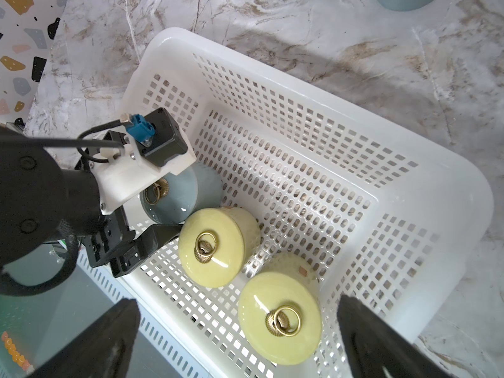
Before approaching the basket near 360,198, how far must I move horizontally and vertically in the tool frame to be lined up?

Right 14.8 centimetres; down 4.0 centimetres.

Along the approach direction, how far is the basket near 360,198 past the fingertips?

16.7 centimetres.

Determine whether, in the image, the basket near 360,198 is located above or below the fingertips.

Above.

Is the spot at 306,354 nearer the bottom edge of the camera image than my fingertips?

Yes.

